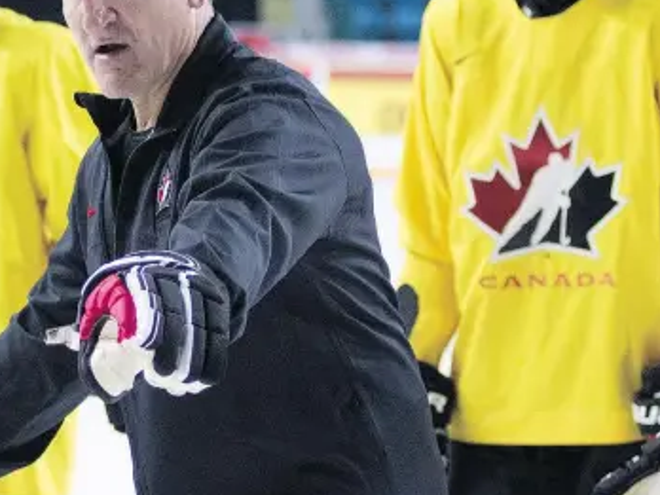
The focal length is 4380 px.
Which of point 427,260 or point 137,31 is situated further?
point 427,260

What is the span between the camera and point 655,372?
5.99 metres

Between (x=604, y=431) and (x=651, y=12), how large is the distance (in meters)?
0.59

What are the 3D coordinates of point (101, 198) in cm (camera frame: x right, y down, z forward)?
(-22, -5, 416)

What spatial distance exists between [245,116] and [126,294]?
0.56m

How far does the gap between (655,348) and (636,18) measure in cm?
46

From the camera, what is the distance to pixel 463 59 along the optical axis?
20.5 ft

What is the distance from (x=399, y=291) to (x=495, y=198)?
0.22 m

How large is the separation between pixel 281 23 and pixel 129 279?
2090cm

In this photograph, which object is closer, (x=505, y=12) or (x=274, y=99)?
(x=274, y=99)

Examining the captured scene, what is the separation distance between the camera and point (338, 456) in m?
3.85

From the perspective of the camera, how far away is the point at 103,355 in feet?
10.8

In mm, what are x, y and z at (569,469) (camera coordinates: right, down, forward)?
(337, 311, 6157)

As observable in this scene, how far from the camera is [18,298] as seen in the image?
6364mm

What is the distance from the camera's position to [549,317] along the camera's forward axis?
20.1 feet

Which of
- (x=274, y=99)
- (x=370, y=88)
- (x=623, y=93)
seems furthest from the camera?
(x=370, y=88)

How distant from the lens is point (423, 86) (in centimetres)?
640

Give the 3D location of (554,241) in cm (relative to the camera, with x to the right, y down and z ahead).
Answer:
(31, -1, 612)

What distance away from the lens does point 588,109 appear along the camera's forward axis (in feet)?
20.0

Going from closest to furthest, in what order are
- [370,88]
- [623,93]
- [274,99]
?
[274,99]
[623,93]
[370,88]

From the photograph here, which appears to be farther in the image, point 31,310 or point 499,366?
point 499,366

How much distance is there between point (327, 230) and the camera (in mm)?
3833

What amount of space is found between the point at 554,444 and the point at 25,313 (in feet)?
6.29
